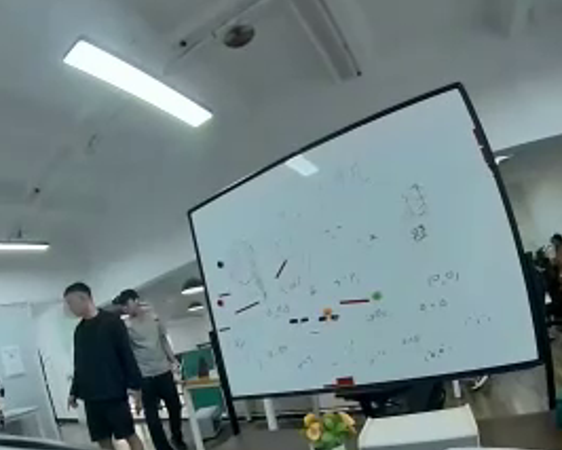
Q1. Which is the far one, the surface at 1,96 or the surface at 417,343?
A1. the surface at 1,96

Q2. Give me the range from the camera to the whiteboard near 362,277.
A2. 1.04 m

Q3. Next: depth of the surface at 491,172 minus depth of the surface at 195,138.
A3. -3.19 m

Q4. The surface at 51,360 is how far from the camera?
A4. 4.36 m

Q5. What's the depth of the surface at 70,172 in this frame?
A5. 3.84 m

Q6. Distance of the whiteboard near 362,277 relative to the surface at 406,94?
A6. 2.71 m

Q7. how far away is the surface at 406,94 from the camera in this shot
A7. 3.11 m

